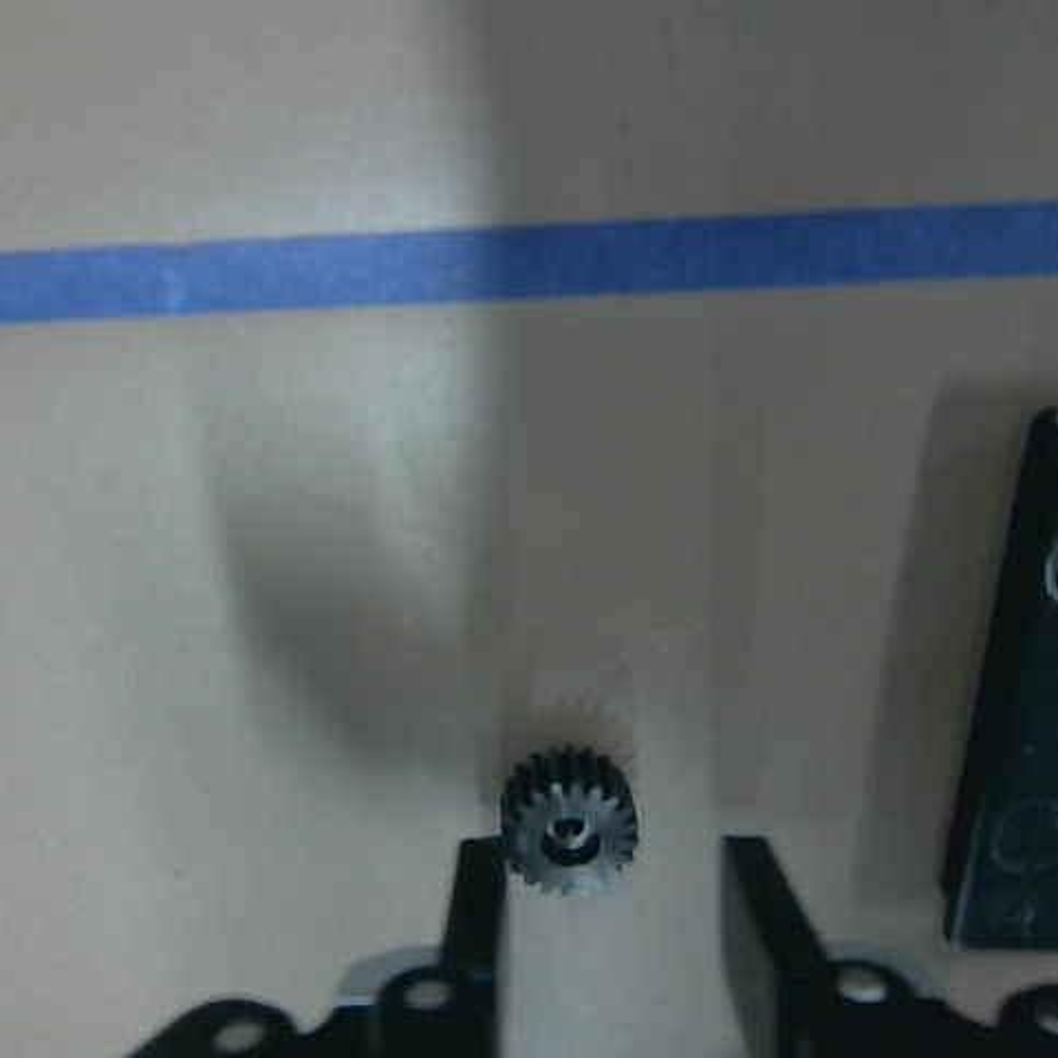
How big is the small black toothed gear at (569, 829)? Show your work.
Physical size ≈ 2.2 cm
Endpoints: (559, 749), (578, 891)
Size in pixels = sqrt((578 - 559)^2 + (891 - 749)^2) = 143 px
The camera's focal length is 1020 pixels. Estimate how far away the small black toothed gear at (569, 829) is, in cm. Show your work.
Depth = focal length * physical size / size in pixels = 1020 * 2.2 / 143 = 15.7 cm
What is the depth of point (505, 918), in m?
0.14
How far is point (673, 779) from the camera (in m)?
0.17
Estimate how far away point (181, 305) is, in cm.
14.6
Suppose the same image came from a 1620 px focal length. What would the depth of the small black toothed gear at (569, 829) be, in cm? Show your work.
Depth = focal length * physical size / size in pixels = 1620 * 2.2 / 143 = 24.9 cm
